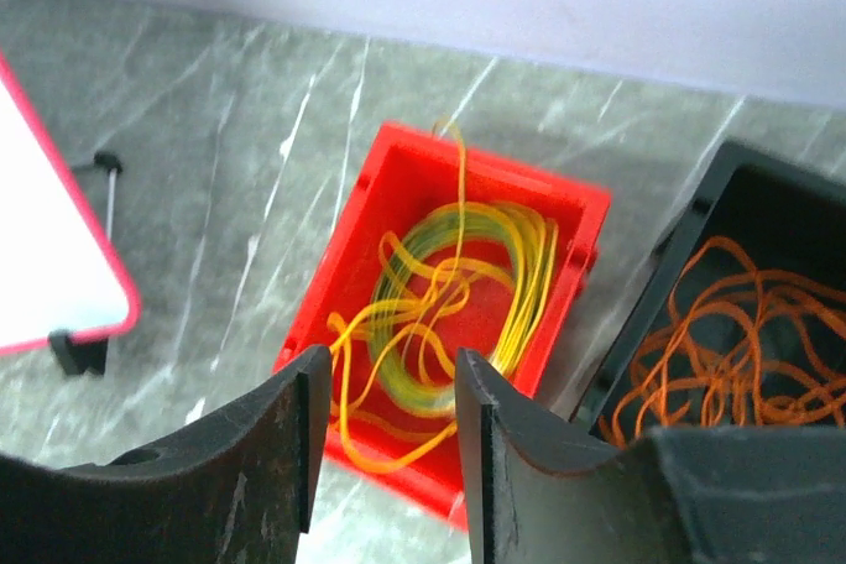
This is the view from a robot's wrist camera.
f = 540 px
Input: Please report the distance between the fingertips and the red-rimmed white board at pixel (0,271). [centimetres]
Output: 30.1
